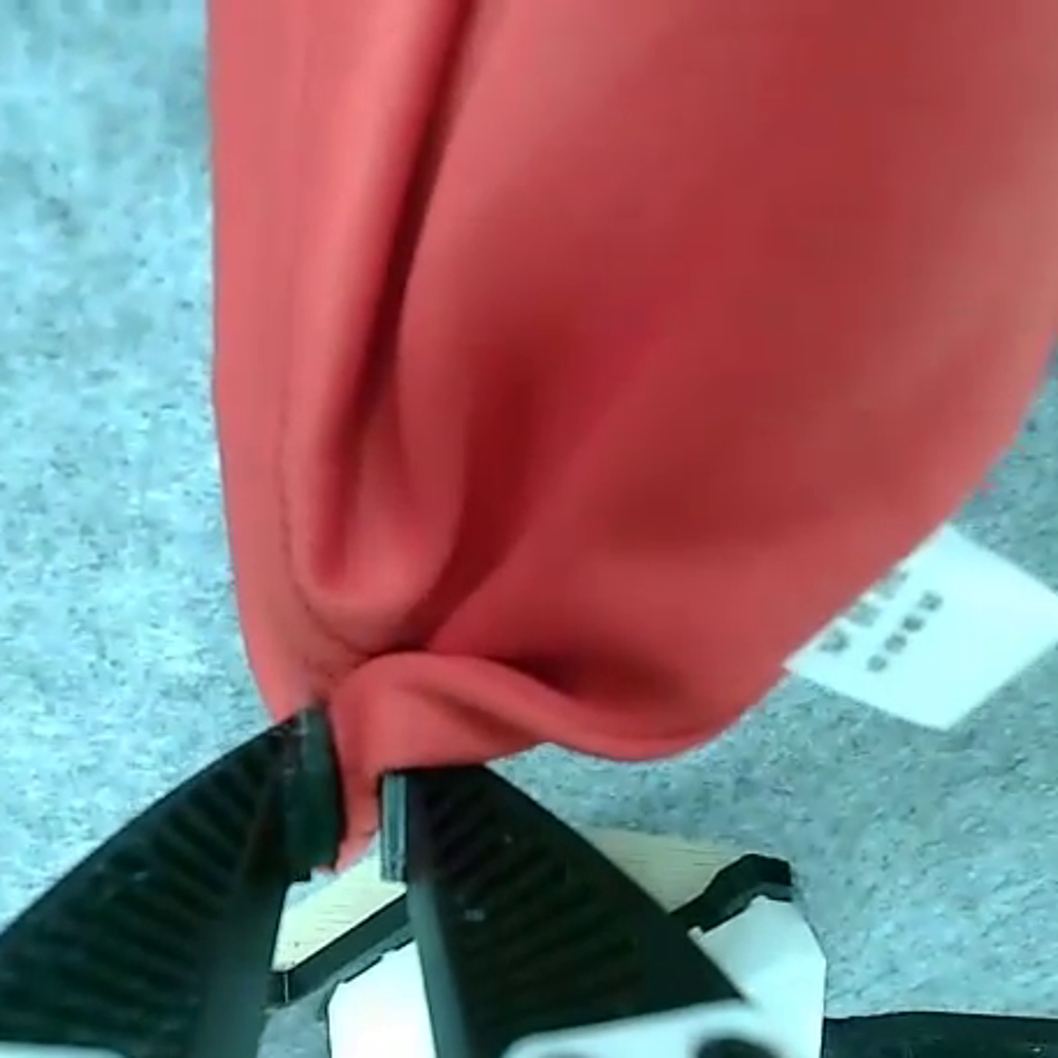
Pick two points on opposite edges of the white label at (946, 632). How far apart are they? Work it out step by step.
True span ≈ 3.3 cm
Edges: (865, 703), (1019, 569)
Span in pixels = √((1019 - 865)² + (703 - 569)²) = 204 px
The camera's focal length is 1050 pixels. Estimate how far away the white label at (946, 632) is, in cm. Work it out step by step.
Depth = focal length · true span / span in pixels = 1050 · 3.3 / 204 = 17.0 cm
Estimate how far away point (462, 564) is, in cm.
13.0
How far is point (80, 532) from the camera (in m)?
0.142
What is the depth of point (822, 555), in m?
0.131
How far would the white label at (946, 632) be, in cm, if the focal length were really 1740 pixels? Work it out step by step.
Depth = focal length · true span / span in pixels = 1740 · 3.3 / 204 = 28.1 cm
